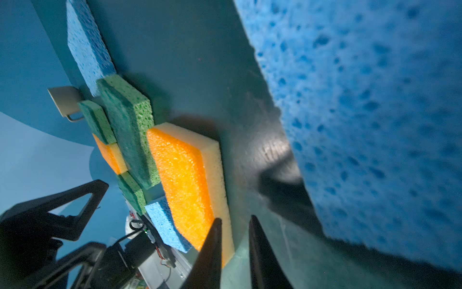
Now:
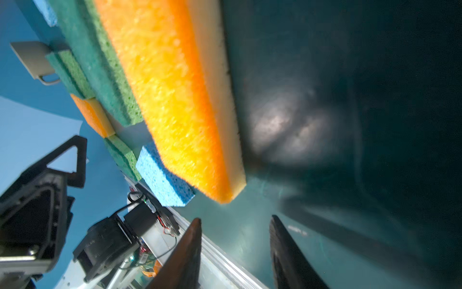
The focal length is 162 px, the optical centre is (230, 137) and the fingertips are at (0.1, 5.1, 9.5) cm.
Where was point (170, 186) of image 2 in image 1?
[176, 235]
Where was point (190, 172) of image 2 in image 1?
[193, 237]
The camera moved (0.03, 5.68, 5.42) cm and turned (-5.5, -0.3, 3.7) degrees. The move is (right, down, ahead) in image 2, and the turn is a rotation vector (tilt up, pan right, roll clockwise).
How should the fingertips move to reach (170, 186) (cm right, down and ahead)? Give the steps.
Match in image 1: (176, 235)
Lens distortion: small, but non-square pixels can throw off triangulation
Depth by eye ≈ 17.8 cm
Right of the camera ≈ -6.6 cm
Down from the camera ≈ 5.0 cm
Offset = (right, down, depth) - fingertips = (-6.6, 5.0, 17.8) - (0.1, 5.1, 9.5) = (-6.7, -0.1, 8.3) cm
Would closing now pinch that exact spot? no
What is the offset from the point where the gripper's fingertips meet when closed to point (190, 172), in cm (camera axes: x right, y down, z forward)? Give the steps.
Match in image 1: (193, 237)
Lens distortion: small, but non-square pixels can throw off triangulation
Depth by eye ≈ 9.5 cm
Right of the camera ≈ -2.4 cm
Down from the camera ≈ 1.9 cm
Offset = (right, down, depth) - fingertips = (-2.4, 1.9, 9.5) - (0.1, 5.1, 9.5) = (-2.5, -3.2, 0.0) cm
Would closing now pinch that exact spot? no
